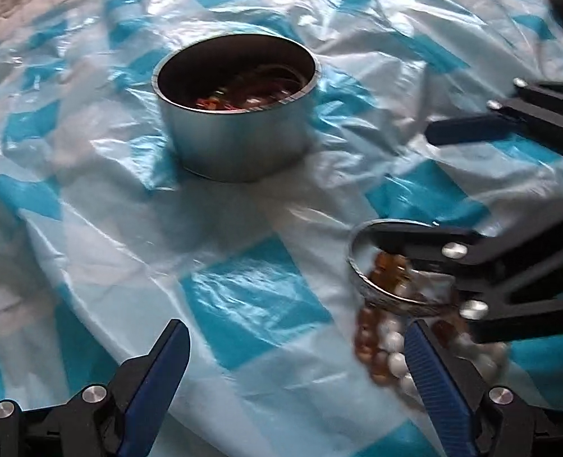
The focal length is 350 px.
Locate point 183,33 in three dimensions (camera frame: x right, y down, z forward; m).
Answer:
(-0.093, -0.184, 0.280)

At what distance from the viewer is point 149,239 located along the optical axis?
177 millimetres

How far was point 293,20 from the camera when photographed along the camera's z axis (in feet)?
0.94

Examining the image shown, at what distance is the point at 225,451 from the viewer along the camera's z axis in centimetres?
11.0

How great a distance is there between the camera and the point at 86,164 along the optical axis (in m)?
0.20

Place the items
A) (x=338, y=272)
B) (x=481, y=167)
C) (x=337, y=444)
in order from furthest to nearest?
(x=481, y=167) > (x=338, y=272) > (x=337, y=444)

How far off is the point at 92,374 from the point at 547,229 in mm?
199

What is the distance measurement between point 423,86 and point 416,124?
3.7 cm

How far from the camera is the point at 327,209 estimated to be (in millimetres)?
187

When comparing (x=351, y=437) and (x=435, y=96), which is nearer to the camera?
(x=351, y=437)

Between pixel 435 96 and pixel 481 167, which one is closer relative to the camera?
pixel 481 167

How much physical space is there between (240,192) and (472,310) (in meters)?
0.14

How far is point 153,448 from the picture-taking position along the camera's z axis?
115 millimetres

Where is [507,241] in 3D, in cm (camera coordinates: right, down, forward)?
(8.0, 0.4, 10.3)

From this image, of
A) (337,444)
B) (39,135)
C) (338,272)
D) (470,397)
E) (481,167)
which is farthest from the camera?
(39,135)

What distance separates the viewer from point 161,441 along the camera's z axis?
117 mm

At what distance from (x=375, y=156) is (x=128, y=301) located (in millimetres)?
162

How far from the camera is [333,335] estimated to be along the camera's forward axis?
0.14m

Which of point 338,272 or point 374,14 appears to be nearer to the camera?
point 338,272

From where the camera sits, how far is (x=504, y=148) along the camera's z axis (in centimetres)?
20.3

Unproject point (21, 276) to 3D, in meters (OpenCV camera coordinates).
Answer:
(-0.155, 0.027, 0.162)

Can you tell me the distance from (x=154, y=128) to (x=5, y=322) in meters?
0.16

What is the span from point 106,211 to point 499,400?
0.20m
